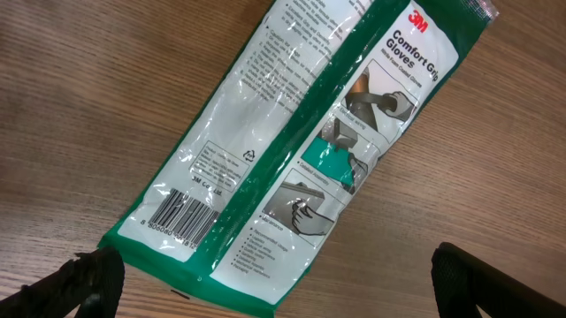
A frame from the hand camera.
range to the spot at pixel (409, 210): 25 centimetres
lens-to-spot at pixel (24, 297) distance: 6 centimetres
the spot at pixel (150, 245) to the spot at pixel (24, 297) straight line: 14 centimetres
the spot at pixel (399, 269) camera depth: 26 centimetres
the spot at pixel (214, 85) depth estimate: 19 centimetres
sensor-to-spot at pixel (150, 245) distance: 19 centimetres
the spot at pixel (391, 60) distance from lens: 20 centimetres
